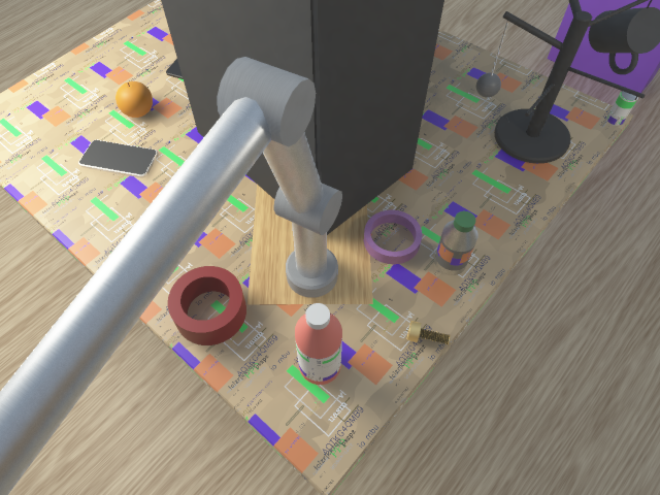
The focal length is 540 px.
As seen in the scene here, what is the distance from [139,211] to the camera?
96.7 centimetres

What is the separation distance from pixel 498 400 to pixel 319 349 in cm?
97.1

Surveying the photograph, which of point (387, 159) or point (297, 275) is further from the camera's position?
point (387, 159)

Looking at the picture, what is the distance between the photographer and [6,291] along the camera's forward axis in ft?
5.478

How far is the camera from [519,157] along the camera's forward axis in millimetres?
1023

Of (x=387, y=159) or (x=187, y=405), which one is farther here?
(x=187, y=405)

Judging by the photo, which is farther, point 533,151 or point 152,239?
point 533,151

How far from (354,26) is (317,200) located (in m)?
0.211

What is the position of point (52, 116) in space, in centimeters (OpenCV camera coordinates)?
(-59.2, -28.0, 110.9)

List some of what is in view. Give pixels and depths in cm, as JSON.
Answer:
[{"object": "bottle", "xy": [456, 243], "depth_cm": 82.4}, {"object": "ball", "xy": [488, 85], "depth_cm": 97.5}, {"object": "phone", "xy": [119, 158], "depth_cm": 103.0}, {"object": "mug", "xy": [628, 34], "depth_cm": 88.9}]

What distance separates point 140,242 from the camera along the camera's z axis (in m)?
0.419

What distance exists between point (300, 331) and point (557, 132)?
26.49 inches

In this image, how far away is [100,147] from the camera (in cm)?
104.5

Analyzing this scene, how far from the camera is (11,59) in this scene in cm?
232.2

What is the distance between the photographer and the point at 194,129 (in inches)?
42.66

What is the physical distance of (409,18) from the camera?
0.706m

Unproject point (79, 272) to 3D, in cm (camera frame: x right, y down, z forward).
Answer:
(-81.9, 8.3, 170.9)

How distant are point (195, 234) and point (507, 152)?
2.478ft
